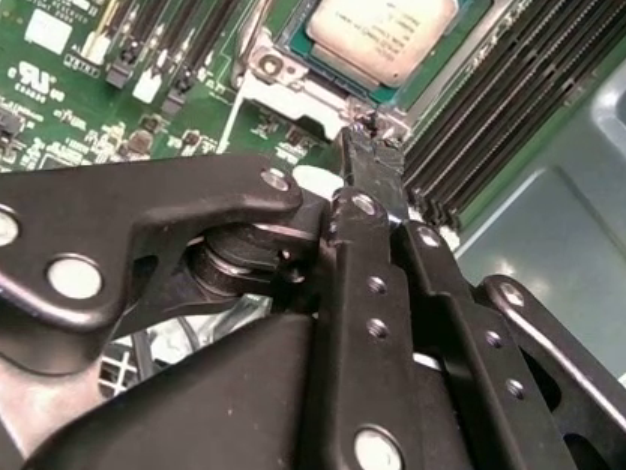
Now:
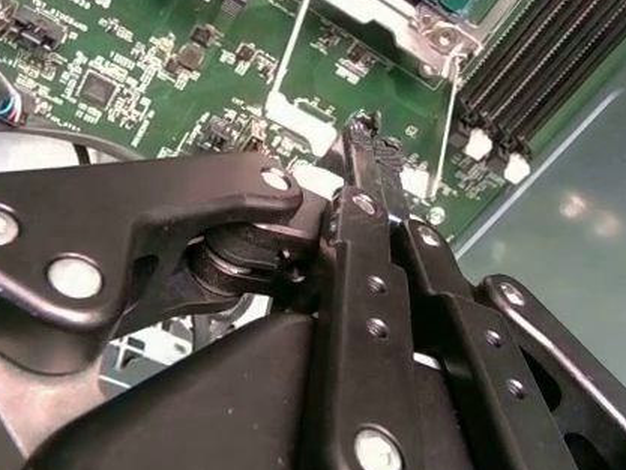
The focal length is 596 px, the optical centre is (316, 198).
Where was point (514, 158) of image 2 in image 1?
[444, 231]
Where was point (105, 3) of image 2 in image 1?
[59, 97]
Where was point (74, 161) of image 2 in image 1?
hidden
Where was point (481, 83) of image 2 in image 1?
[411, 164]
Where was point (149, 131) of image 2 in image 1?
hidden
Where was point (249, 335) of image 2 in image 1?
on the gripper
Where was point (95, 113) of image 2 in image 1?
hidden
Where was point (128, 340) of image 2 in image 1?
hidden
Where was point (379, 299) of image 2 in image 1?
on the gripper
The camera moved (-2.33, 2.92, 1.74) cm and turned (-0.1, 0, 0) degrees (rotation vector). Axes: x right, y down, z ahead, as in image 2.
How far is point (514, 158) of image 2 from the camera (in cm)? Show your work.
Match in image 1: (444, 231)
Lens distortion: small
Without the rotation = (444, 231) rotated by (0.1, 0, 0) degrees = (444, 230)
Disparity in y = 230 - 158 = 72 px
Pixels from centre = 230 - 198 = 32 px
Depth = (focal length * move down - pixels from centre * move ahead) / disparity = (596 * 2.92 - 32 * 1.74) / 72 = (1740.32 - 55.68) / 72 = 1684.64 / 72 = 23.4 cm
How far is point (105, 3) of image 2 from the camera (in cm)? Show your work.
Match in image 1: (59, 97)
Lens distortion: small
Without the rotation = (59, 97) rotated by (0.1, 0, 0) degrees = (59, 96)
Disparity in y = 96 - 3 = 93 px
Pixels from centre = 96 - 198 = -102 px
Depth = (focal length * move down - pixels from centre * move ahead) / disparity = (596 * 2.92 - (-102) * 1.74) / 93 = (1740.32 - (-177.48)) / 93 = 1917.8 / 93 = 20.6 cm
